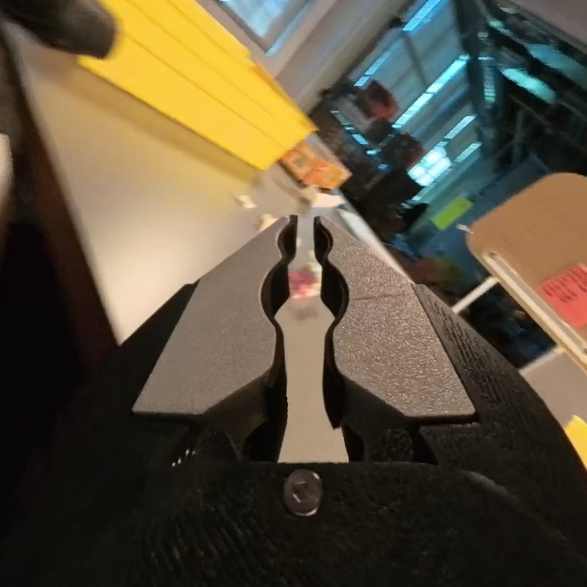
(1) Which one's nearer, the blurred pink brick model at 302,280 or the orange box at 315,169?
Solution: blurred pink brick model
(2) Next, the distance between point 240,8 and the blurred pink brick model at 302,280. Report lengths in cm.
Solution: 358.4
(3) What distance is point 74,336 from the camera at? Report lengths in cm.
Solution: 18.3
